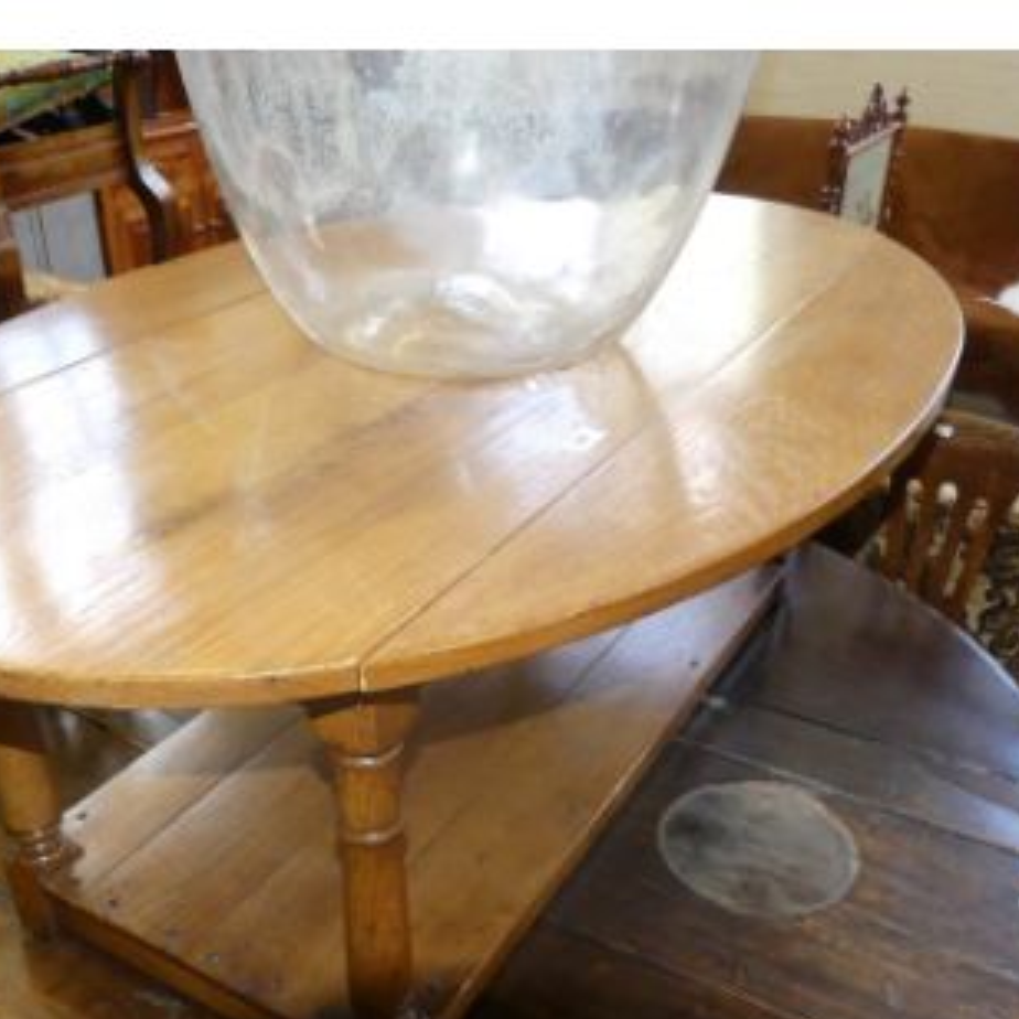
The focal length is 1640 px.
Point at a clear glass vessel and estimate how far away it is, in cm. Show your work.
Position in the image: (464, 193)
Edge pixels: (226, 193), (709, 186)
Size in the image = √((709 - 226)² + (193 - 186)²) = 483 px
Physical size ≈ 47.7 cm
Depth = focal length · physical size / size in the image = 1640 · 47.7 / 483 = 162.0 cm
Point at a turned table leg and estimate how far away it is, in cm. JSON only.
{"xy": [375, 891], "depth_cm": 130.9}
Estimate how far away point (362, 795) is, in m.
1.259
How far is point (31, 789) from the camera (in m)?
1.564
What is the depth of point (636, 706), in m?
1.810
